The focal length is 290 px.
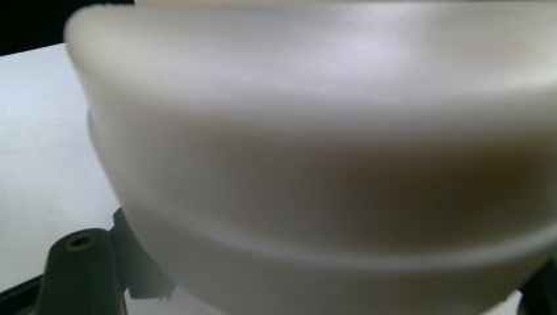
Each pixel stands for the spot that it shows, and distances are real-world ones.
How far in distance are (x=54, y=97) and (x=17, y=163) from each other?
8.7 centimetres

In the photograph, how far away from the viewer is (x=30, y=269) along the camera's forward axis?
0.131m

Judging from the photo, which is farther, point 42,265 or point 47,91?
point 47,91

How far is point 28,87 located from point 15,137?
83mm

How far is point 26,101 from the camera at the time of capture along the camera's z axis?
9.37 inches

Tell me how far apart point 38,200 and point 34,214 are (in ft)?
0.035

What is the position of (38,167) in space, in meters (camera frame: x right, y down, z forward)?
(-0.151, 0.006, 0.179)

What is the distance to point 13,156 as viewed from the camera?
0.610 ft

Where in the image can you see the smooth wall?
(315, 131)

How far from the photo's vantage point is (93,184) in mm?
170

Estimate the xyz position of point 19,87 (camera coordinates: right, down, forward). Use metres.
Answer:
(-0.234, -0.063, 0.256)

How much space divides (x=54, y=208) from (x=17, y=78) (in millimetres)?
198

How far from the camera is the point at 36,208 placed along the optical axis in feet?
0.510

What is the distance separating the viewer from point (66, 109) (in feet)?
0.753

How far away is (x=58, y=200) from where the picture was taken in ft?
0.525

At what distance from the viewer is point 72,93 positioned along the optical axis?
0.815ft
